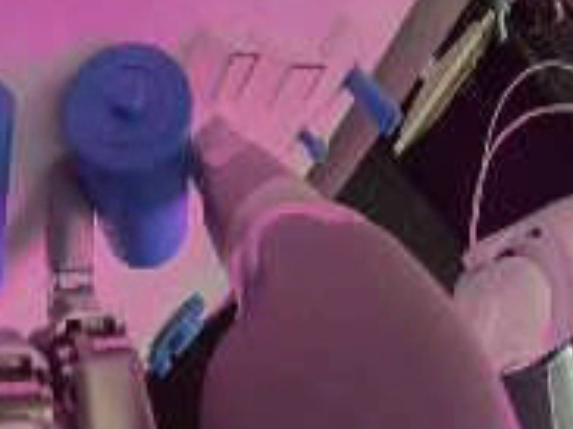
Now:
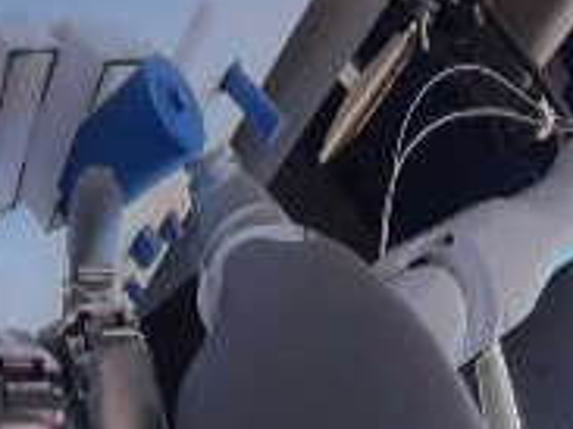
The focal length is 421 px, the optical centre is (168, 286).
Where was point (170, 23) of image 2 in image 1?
[317, 28]
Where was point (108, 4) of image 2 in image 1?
[281, 12]
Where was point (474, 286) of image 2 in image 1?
[558, 280]
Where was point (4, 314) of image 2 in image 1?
[150, 287]
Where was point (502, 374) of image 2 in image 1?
out of view
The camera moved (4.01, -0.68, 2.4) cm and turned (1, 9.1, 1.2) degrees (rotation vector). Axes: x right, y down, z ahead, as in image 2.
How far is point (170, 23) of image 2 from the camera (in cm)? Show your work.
Same point in image 1: (317, 28)
Lens distortion: too large to triangulate
Depth by eye ≈ 17.2 cm
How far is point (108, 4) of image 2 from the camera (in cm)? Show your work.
Same point in image 1: (281, 12)
Lens distortion: too large to triangulate
Depth by eye ≈ 13.6 cm
